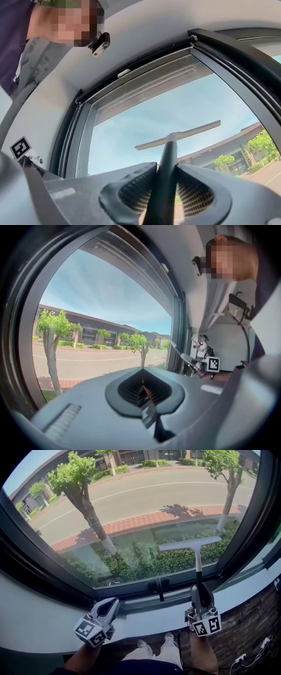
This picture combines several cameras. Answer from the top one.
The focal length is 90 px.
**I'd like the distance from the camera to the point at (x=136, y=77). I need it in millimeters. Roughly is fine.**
600mm

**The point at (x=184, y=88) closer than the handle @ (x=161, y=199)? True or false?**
false

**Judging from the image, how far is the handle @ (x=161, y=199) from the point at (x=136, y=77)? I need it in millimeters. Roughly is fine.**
614mm

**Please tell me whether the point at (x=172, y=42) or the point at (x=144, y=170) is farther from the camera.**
the point at (x=172, y=42)

